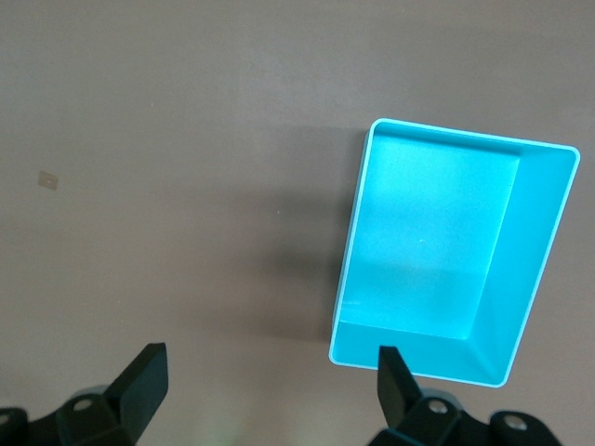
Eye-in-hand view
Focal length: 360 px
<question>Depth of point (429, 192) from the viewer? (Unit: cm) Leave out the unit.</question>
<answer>51.7</answer>
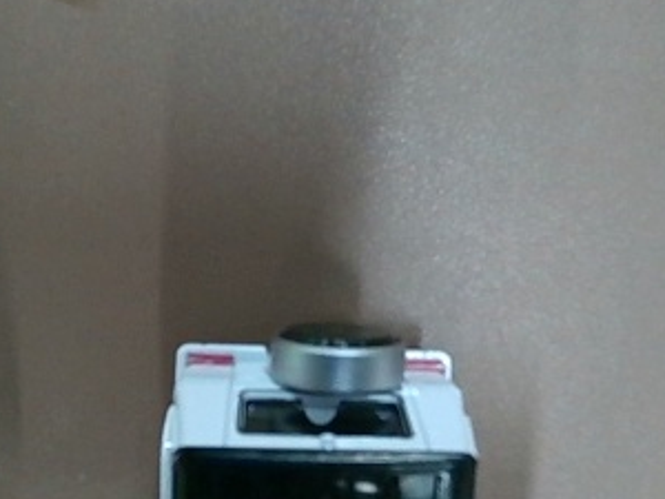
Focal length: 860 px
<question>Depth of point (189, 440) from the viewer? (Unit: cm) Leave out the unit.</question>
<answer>11.7</answer>
